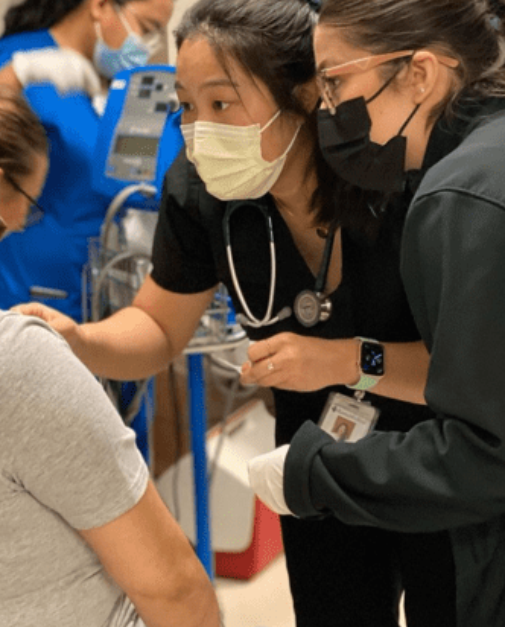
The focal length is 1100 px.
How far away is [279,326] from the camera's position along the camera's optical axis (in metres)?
1.66

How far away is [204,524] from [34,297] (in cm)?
65

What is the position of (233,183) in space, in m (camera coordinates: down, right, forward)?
(-0.19, -0.03, 1.58)

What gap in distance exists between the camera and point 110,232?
7.63 ft

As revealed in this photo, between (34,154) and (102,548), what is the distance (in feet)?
4.03

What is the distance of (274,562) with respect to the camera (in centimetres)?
332

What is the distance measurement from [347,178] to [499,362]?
433 millimetres

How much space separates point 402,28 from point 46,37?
1.84 m

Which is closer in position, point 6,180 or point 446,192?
point 446,192

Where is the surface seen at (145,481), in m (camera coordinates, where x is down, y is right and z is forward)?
(0.17, -0.11, 1.11)

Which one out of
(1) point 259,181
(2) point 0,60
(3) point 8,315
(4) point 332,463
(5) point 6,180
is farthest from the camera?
(2) point 0,60

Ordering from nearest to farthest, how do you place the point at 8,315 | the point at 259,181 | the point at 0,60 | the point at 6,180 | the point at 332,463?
the point at 8,315, the point at 332,463, the point at 259,181, the point at 6,180, the point at 0,60

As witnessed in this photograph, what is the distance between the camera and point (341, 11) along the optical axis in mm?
1337

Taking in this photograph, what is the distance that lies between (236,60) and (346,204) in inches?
10.1

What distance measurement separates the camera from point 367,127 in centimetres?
135

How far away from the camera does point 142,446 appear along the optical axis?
2.68 meters

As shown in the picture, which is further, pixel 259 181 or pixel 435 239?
pixel 259 181

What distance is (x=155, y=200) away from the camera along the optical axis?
218 centimetres

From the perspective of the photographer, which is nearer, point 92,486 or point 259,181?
point 92,486

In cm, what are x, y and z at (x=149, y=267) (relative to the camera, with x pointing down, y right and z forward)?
(-10, -22, 230)

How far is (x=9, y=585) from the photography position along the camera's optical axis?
109 cm

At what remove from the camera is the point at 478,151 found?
114cm

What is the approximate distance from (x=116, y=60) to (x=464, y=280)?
208cm
